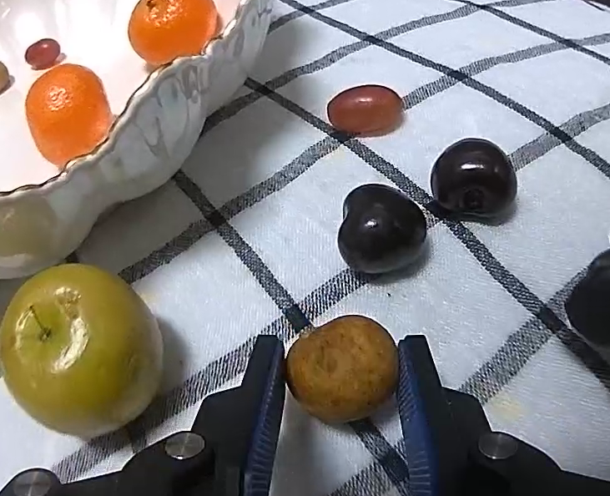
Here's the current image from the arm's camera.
30 cm — is point (175, 294) closer than that to the camera? (Y/N)
=> Y
For this image, determine the depth of the checked cloth located at (554, 86). (in cm) Number only.
=> 19.1
how much behind the small brown round fruit located at (341, 376) is the small red fruit located at (42, 53)
(in cm) Number only.
=> 16.3
Distance of the red oval fruit located at (365, 108) from the lens? (in cm) Number only.
=> 19.0
Estimate the distance that separates point (264, 297) and point (476, 2). (in cm) Number only.
=> 19.4
Estimate how far from the lens the green apple located at (80, 346) is. (in cm) Number only.
=> 11.8
Less than 50 cm from the camera: is that where point (476, 2) is? (Y/N)
=> Y
